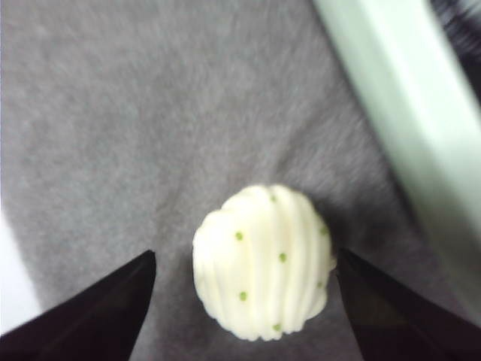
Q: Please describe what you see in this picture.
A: A round, ridged, cream-coloured object with small green dots sits on a grey surface between two dark gripper fingers, with a pale green edge to the right.
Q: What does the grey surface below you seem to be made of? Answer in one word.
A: Fabric
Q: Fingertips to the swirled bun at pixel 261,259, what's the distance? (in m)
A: About 0.01 m straight-line.
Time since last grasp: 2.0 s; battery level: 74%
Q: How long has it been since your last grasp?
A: 2.0 s
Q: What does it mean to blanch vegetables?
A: Boil them briefly, then cool them quickly
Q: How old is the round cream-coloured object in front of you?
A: I can't tell its age from a photo.
